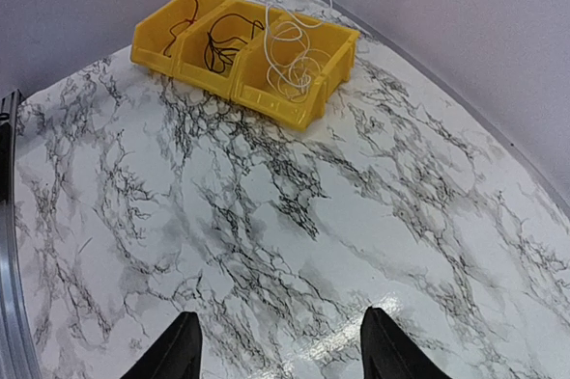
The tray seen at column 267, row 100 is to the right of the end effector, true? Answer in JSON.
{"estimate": false}
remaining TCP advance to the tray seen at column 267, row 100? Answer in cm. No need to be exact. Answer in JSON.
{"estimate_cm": 37}
